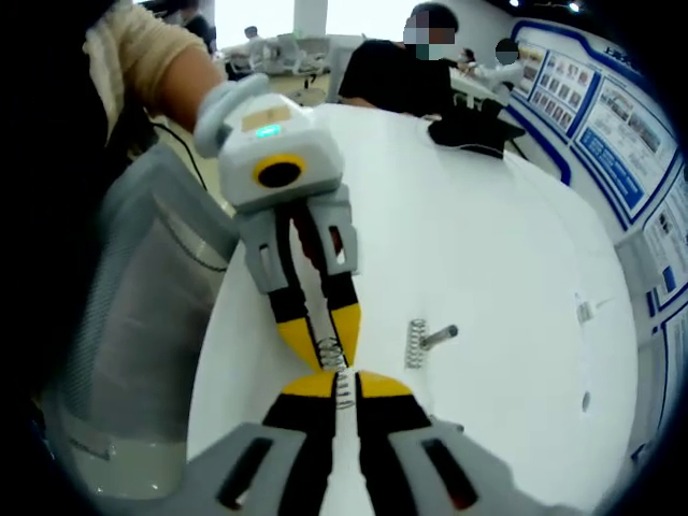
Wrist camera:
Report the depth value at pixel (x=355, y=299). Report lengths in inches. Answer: Approx. 5.9 inches
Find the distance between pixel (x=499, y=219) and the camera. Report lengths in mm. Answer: Approx. 333 millimetres
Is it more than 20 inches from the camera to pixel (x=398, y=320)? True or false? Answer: False
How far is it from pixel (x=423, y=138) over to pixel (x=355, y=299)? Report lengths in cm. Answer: Approx. 46.7 centimetres
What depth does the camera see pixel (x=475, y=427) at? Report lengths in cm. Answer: Approx. 17.2 centimetres
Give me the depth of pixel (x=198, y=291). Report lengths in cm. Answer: Approx. 26.4 centimetres
